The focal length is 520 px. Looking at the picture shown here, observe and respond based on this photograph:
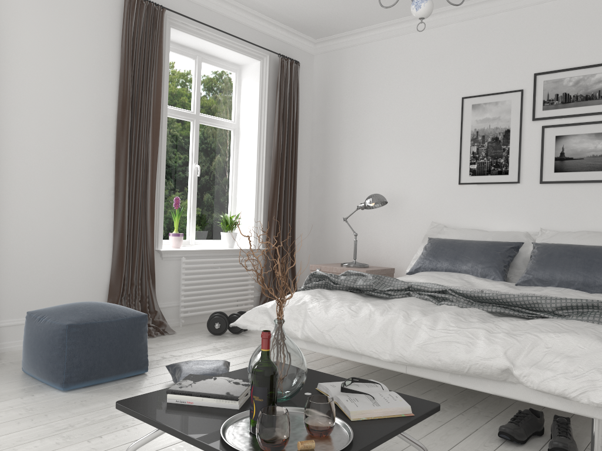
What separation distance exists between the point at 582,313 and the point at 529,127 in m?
2.43

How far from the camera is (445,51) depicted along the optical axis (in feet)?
16.3

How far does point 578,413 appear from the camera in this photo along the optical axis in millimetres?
2125

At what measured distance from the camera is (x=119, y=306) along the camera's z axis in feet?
10.4

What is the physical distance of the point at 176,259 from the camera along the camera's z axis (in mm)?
4588

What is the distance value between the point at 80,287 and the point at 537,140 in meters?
3.89

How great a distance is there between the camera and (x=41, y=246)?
3711 millimetres

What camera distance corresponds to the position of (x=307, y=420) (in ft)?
5.04

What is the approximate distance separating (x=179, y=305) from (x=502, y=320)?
2936 millimetres

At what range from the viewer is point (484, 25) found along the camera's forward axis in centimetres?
472

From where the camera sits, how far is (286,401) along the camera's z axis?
1836 mm

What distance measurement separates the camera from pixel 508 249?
408cm

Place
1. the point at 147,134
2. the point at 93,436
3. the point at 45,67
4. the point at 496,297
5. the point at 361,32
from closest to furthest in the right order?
the point at 93,436 → the point at 496,297 → the point at 45,67 → the point at 147,134 → the point at 361,32

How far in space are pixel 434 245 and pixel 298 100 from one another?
228cm

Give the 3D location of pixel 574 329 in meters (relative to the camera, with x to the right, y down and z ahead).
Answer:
(1.20, 0.46, 2.28)

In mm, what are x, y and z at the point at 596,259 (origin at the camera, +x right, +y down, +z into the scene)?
(2034, 233, 3590)

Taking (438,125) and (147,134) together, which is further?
(438,125)

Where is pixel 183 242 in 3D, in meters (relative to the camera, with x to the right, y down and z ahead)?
(-1.15, 0.17, 5.07)

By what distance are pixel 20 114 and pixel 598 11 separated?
14.5 ft

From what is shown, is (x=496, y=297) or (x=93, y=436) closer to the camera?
(x=93, y=436)

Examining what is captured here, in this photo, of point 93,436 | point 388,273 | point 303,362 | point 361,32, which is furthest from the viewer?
point 361,32

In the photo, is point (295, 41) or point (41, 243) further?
point (295, 41)

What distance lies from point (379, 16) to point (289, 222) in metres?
2.26
